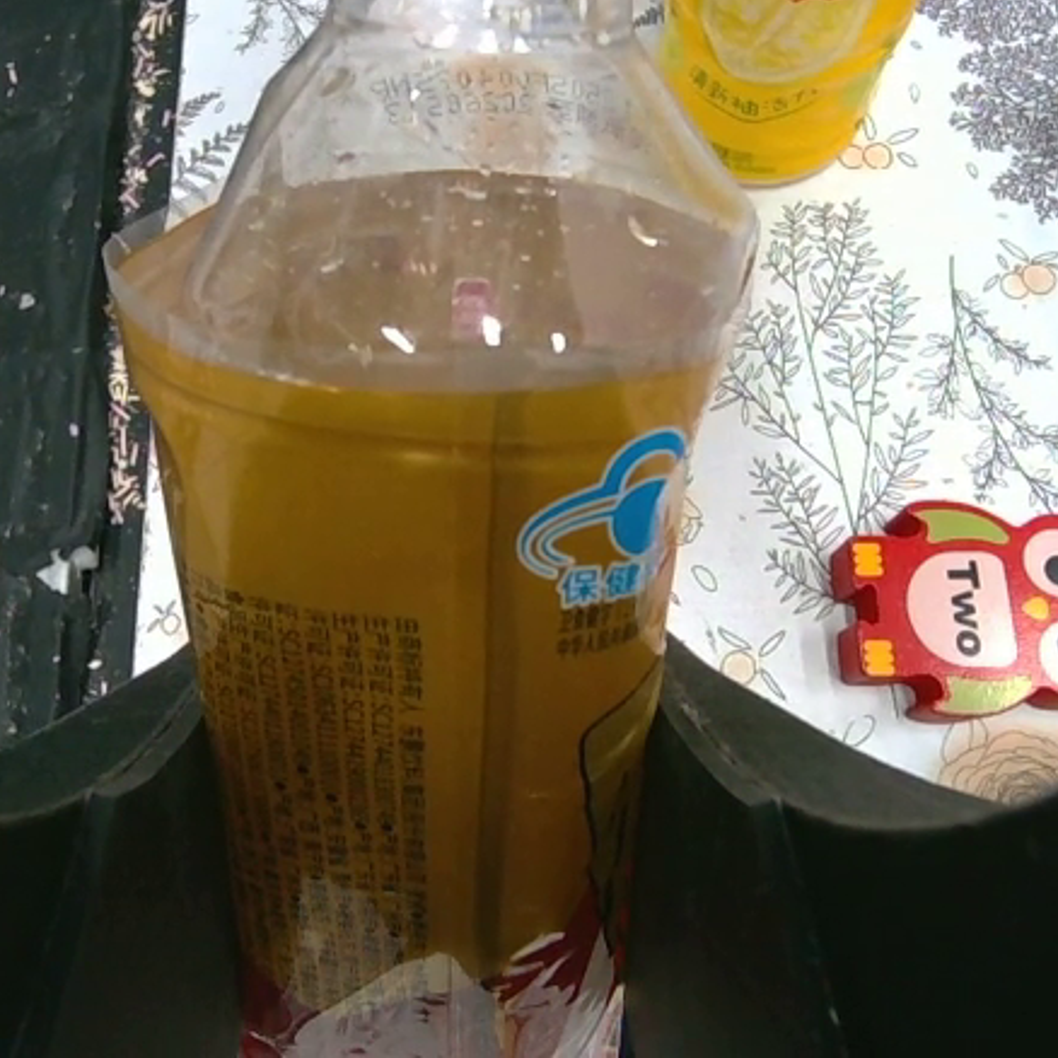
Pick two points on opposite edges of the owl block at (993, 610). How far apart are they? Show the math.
Real size ~ 4.9 cm
Edge pixels: (987, 513), (1000, 711)
Size in the image = sqrt((1000 - 987)**2 + (711 - 513)**2) = 198 px
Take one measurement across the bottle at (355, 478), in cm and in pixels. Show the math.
Real size ~ 4.3 cm
Edge pixels: (163, 478), (684, 478)
Size in the image = 684 - 163 = 521 px
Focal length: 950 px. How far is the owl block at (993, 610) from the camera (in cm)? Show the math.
Depth = focal length * real size / size in the image = 950 * 4.9 / 198 = 23.5 cm
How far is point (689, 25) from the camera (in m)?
0.255
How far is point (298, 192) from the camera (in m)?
0.076
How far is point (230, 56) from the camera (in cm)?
33.5
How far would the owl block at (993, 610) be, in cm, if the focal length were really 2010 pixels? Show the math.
Depth = focal length * real size / size in the image = 2010 * 4.9 / 198 = 49.7 cm
